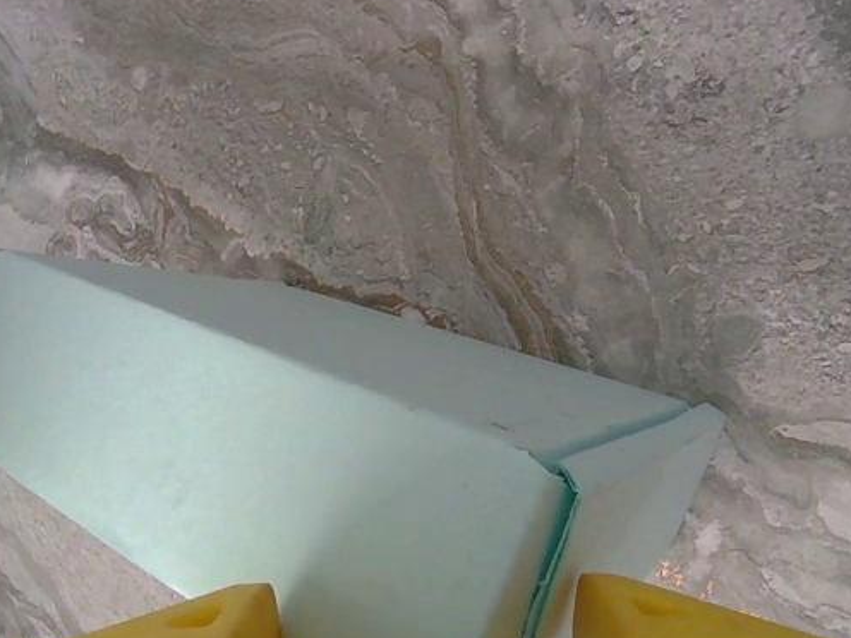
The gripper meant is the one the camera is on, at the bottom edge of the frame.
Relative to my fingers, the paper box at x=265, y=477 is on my left.
